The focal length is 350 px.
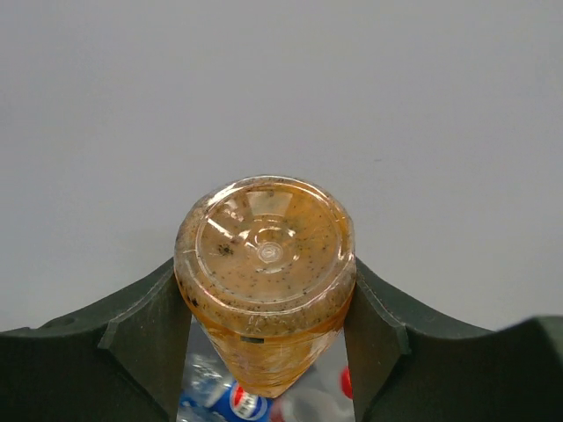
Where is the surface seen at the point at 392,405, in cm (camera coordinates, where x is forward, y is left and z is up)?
(7.5, -2.4, -4.2)

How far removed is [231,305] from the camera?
0.098m

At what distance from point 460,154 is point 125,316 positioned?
48.9 cm

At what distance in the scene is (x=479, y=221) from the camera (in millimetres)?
514

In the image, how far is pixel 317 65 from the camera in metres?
0.422

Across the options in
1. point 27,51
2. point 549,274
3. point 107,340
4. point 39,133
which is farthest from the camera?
point 549,274

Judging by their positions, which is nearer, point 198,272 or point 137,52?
point 198,272

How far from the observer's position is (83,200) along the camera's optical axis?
497 millimetres

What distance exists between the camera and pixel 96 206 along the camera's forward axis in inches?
19.80

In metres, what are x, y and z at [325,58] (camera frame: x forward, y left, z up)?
(0.418, -0.051, 0.191)

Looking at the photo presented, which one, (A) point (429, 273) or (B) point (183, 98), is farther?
(A) point (429, 273)

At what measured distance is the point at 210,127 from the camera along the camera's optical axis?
17.90 inches

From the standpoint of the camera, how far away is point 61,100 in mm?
435

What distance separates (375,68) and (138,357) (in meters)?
0.427

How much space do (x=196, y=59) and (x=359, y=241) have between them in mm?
340

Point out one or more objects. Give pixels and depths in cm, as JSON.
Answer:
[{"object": "blue label", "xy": [243, 403], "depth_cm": 46.9}, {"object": "orange bottle", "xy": [265, 265], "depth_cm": 11.0}]

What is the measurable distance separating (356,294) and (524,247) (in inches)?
21.82

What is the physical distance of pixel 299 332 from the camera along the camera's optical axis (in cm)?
9.9
